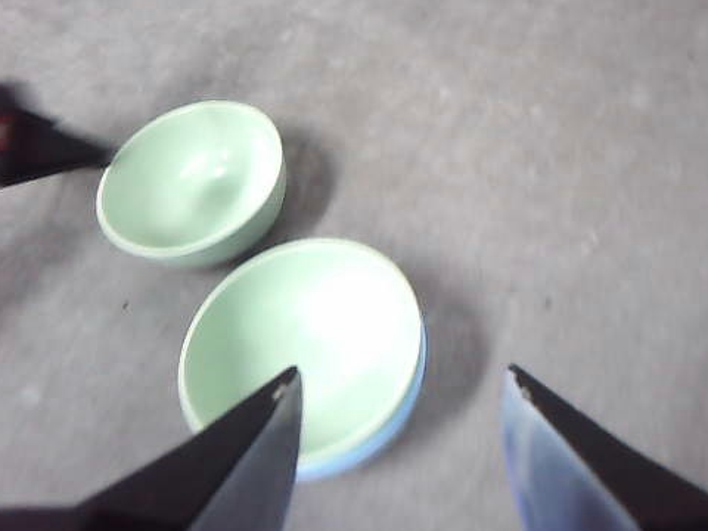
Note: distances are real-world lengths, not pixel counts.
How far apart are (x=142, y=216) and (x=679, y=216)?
376mm

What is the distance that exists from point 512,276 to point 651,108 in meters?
0.169

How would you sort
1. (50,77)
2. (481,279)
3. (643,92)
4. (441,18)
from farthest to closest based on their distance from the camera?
1. (50,77)
2. (441,18)
3. (643,92)
4. (481,279)

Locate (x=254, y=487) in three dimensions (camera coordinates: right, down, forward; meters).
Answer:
(-0.015, 0.033, 0.101)

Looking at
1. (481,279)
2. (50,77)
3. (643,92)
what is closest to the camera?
(481,279)

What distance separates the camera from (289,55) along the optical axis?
0.600m

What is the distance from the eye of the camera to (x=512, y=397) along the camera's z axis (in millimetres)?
120

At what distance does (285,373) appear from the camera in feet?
0.414

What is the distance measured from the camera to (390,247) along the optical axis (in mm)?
468

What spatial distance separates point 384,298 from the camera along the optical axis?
39.7 centimetres

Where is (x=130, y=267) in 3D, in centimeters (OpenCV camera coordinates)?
(-16.9, 0.1, 52.1)

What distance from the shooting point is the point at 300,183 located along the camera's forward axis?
1.713 ft

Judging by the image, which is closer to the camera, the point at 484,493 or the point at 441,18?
the point at 484,493

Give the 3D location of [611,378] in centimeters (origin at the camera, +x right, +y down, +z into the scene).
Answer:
(15.0, 6.6, 38.0)

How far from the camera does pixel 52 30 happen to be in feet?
2.332

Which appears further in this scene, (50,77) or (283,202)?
(50,77)

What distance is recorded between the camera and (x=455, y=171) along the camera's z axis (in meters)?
0.487

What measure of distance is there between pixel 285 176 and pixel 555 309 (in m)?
0.211

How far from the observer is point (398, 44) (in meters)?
0.572

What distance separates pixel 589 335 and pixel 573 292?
31 millimetres

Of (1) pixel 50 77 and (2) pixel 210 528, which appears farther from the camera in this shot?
(1) pixel 50 77

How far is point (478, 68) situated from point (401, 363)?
27.9 centimetres

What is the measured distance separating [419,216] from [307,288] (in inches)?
4.12
